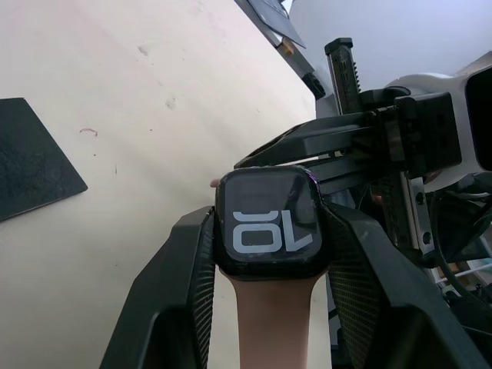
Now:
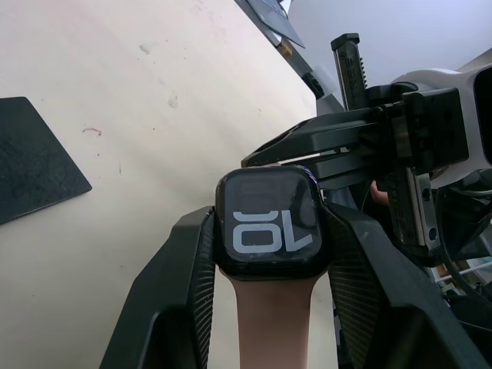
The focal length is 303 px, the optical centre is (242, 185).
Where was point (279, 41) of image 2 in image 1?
[280, 41]
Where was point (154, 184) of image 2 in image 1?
[149, 184]
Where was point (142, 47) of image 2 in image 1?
[141, 48]
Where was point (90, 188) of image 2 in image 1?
[86, 188]
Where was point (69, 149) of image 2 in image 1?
[66, 149]
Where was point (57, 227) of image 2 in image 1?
[52, 227]
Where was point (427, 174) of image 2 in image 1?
[420, 178]
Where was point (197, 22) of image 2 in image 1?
[196, 23]
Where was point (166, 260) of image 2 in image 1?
on the gripper
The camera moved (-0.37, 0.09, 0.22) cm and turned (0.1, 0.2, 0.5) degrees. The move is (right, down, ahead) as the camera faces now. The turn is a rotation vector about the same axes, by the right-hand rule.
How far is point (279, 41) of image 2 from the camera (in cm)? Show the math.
Match in image 1: (280, 41)
Lens distortion: small
Corrected for the turn = (280, 41) rotated by (-0.1, -0.2, -0.5) degrees = (278, 41)
Parallax in x = 278 - 279 = -1 px, too small to triangulate
Depth by eye ≈ 82.6 cm
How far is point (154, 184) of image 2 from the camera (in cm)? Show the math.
Match in image 1: (149, 184)
Lens distortion: small
Corrected for the turn = (149, 184) rotated by (-0.1, -0.2, -0.5) degrees = (148, 185)
Parallax in x = 148 - 154 = -6 px, too small to triangulate
Depth by eye ≈ 17.9 cm
